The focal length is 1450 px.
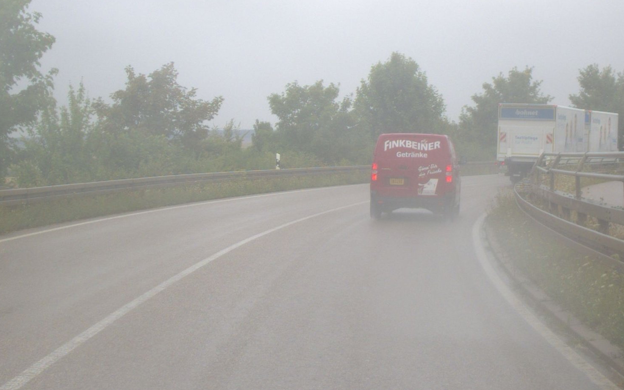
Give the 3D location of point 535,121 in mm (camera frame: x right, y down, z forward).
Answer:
(9601, -3151, 62392)

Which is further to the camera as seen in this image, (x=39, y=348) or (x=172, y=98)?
(x=172, y=98)

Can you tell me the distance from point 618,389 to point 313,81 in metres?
60.2

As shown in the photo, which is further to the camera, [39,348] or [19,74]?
[19,74]

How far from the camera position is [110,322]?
40.3 ft

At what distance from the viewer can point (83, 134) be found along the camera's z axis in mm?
45627

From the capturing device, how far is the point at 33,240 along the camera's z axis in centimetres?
2255

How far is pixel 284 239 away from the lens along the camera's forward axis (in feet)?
80.1

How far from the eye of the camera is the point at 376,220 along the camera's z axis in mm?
30819

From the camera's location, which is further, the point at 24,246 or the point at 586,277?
the point at 24,246

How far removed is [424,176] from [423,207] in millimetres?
645

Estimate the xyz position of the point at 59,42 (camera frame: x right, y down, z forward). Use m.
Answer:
(-5.74, -3.44, 32.82)

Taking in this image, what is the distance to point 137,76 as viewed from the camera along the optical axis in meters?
51.3

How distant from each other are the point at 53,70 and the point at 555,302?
824 inches

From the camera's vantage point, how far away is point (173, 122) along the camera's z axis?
164 ft

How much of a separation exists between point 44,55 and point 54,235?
992cm

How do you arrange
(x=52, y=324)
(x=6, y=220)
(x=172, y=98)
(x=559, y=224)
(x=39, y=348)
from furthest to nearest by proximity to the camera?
1. (x=172, y=98)
2. (x=6, y=220)
3. (x=559, y=224)
4. (x=52, y=324)
5. (x=39, y=348)

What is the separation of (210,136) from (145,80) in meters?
3.09

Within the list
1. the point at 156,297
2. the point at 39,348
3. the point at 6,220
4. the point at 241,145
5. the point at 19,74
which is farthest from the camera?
the point at 241,145

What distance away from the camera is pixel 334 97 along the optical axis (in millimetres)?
68413

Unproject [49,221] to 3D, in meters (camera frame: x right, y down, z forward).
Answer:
(-4.73, 0.47, 26.16)

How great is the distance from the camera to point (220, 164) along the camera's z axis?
52470mm

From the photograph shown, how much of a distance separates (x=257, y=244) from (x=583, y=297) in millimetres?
10439
